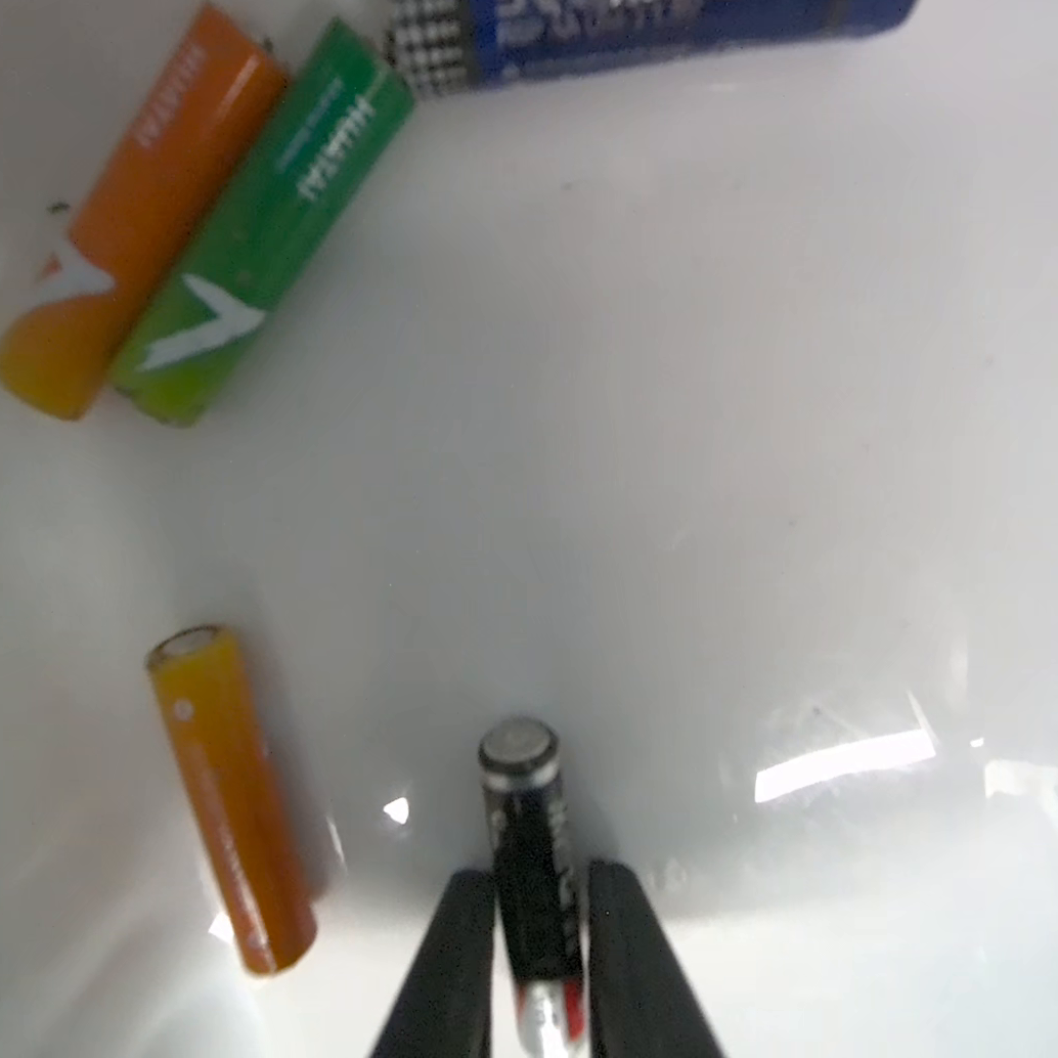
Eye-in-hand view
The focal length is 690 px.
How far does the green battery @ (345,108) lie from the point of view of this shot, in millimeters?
66

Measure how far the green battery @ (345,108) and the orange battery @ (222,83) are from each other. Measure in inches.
0.5

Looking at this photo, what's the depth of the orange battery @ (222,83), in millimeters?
66

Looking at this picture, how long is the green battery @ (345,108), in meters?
0.042

